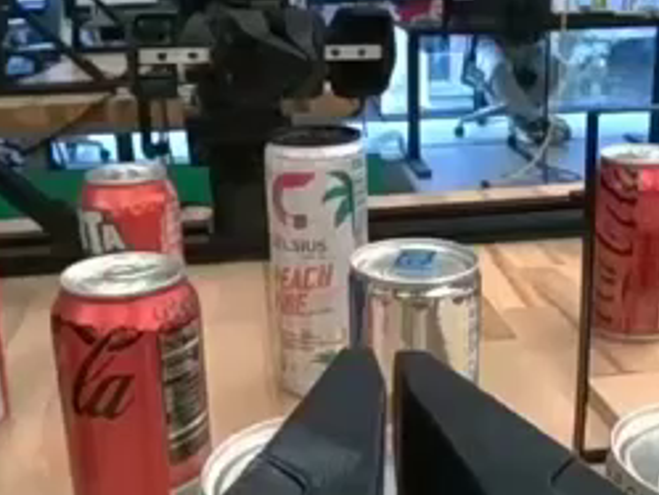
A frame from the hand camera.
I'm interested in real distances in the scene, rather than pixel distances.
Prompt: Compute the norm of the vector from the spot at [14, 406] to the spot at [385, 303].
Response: 0.295 metres.

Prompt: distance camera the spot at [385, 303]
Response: 0.323 metres.

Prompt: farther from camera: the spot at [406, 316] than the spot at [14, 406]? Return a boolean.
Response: False

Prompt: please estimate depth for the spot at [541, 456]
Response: 0.074 metres.

